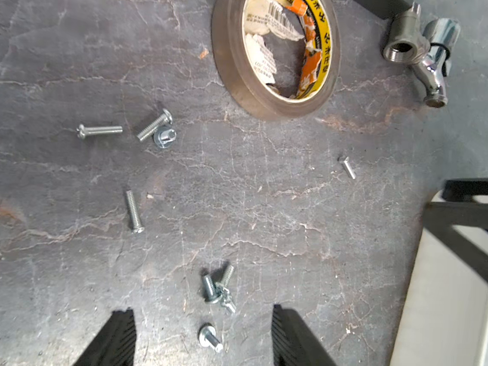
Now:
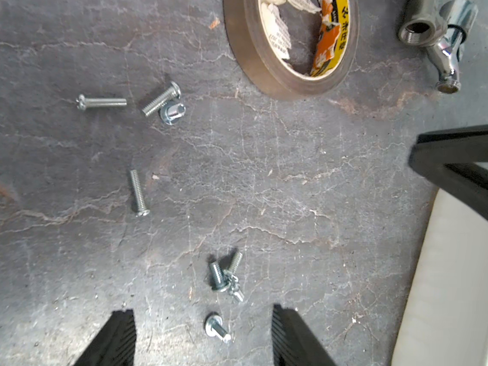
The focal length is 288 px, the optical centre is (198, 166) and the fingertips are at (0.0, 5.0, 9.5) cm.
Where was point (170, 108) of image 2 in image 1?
[162, 133]
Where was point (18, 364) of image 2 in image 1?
out of view
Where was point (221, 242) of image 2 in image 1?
[213, 256]
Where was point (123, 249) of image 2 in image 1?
[120, 264]
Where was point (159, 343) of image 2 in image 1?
[154, 353]
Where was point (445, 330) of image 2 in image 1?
[439, 340]
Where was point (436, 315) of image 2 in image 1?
[430, 325]
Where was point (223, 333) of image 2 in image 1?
[217, 343]
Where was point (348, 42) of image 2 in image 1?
[331, 66]
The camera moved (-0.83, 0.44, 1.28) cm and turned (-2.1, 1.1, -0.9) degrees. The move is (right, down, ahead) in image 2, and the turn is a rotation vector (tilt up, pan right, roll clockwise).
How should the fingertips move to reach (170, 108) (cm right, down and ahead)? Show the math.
Match in image 1: (162, 133)
Lens distortion: small, but non-square pixels can throw off triangulation
Depth by eye ≈ 14.9 cm
Right of the camera ≈ -1.5 cm
Down from the camera ≈ -2.8 cm
Offset = (right, down, depth) - fingertips = (-1.5, -2.8, 14.9) - (0.0, 5.0, 9.5) = (-1.5, -7.8, 5.4) cm
Would the fingertips close on that exact spot? no
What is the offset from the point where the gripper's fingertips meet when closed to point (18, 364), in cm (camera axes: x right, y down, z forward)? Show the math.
Match in image 1: out of view, so can't triangulate
Depth by eye ≈ 12.4 cm
Right of the camera ≈ -7.8 cm
Down from the camera ≈ 8.0 cm
Offset = (right, down, depth) - fingertips = (-7.8, 8.0, 12.4) - (0.0, 5.0, 9.5) = (-7.8, 3.0, 2.9) cm
Would the fingertips close on that exact spot? no
